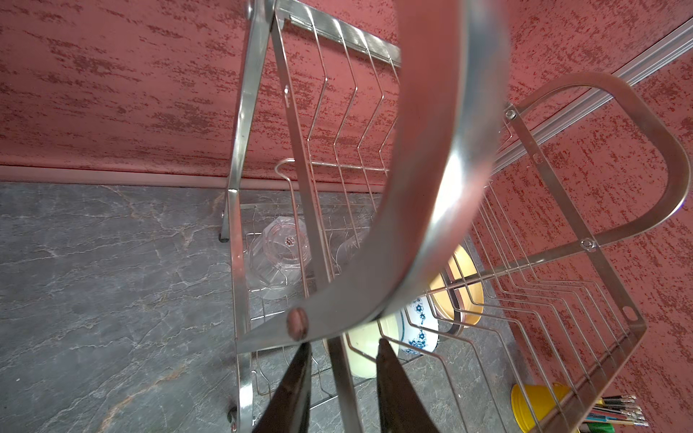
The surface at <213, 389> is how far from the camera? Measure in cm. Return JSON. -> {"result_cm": 31.3}
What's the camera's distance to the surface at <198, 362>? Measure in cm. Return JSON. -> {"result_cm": 31.8}
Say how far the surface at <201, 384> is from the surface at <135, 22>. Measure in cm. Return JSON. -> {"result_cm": 37.7}
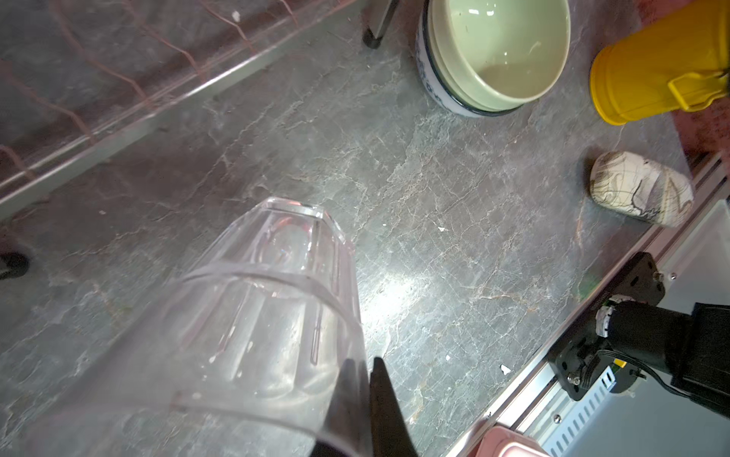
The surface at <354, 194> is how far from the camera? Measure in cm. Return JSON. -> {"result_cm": 23.6}
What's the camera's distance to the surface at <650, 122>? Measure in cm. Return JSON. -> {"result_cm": 34.7}
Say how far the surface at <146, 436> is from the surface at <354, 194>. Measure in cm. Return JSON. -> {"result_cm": 24.2}
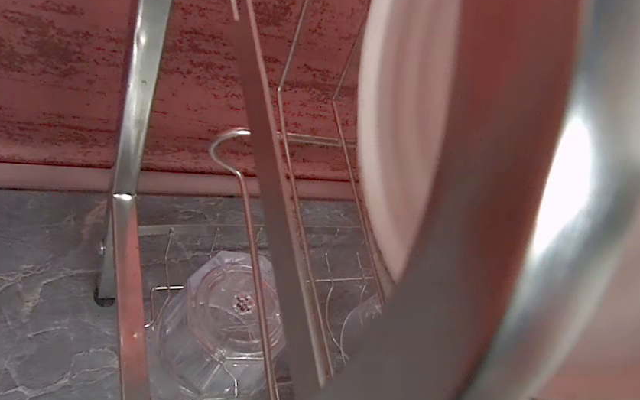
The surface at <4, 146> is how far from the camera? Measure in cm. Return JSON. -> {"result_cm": 43.0}
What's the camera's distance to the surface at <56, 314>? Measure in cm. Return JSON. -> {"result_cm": 38.6}
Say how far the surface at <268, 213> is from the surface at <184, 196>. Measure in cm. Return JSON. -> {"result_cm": 38.4}
